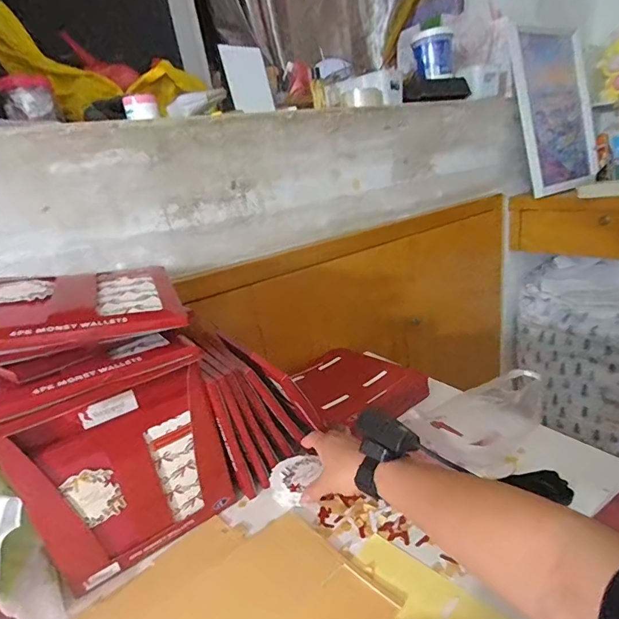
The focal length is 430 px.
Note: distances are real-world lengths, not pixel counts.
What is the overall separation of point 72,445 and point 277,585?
0.875 feet

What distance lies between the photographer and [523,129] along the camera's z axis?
3.992ft

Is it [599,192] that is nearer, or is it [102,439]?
[102,439]

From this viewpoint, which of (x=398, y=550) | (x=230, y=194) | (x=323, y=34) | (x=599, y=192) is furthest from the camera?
(x=323, y=34)

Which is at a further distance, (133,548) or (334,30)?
(334,30)

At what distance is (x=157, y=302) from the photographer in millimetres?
467

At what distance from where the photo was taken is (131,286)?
0.509 metres

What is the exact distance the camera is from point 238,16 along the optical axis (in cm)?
131.3

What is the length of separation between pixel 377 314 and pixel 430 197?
33.7cm

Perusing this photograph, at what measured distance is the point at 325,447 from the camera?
515 millimetres

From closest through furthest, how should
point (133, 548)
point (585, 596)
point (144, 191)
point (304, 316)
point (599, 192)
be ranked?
point (585, 596) < point (133, 548) < point (144, 191) < point (304, 316) < point (599, 192)

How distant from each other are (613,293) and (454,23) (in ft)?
3.003

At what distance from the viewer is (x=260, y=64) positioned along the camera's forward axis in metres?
1.024

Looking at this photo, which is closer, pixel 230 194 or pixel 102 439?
pixel 102 439

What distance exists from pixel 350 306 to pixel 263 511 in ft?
1.843

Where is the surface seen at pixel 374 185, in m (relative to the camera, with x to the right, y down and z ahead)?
(0.151, -0.277, 0.982)

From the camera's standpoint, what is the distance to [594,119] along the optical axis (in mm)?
1379

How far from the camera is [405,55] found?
1.465 metres

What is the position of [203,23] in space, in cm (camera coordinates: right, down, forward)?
(-29.5, -80.9, 131.9)

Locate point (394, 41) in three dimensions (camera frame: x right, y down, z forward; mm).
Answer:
(314, -961, 1600)

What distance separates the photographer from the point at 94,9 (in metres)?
1.473

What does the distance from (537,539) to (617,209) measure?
1.122 meters

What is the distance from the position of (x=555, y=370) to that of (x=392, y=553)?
1.113m
